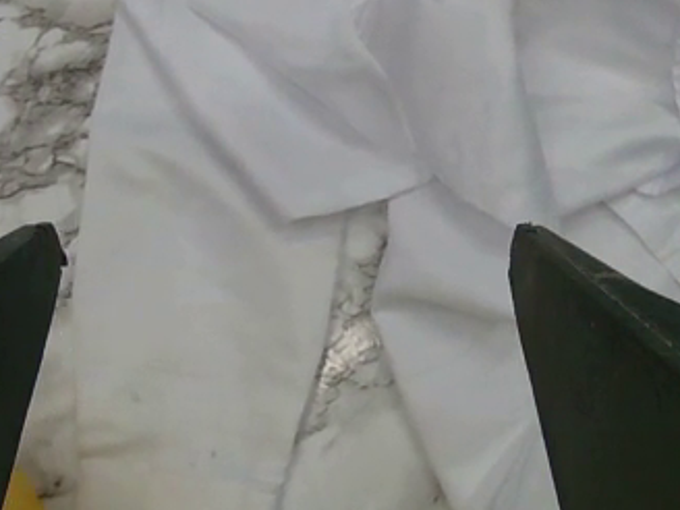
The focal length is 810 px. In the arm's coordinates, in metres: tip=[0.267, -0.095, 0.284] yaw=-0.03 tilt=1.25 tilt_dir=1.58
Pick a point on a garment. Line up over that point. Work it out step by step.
Garment: pixel (583, 30)
Where the gripper would land: (370, 379)
Gap right in the picture ≈ 0.115 m
Gap up in the picture ≈ 0.167 m
Picture right, in the arm's axes = (cos(yaw), sin(yaw)) = (cos(-0.03), sin(-0.03)) = (1.000, -0.030)
Picture up, in the arm's axes = (-sin(yaw), cos(yaw)) = (0.030, 1.000)
Move = gap right · picture right + gap up · picture up = 0.115 · (1.000, -0.030) + 0.167 · (0.030, 1.000) = (0.120, 0.164) m
New position = tip + move = (0.267, -0.095) + (0.120, 0.164) = (0.387, 0.069) m
Distance to move = √(0.120² + 0.164²) = 0.203 m
Lined up before moving (within 0.02 m)? 0.203 ≥ 0.02, so no
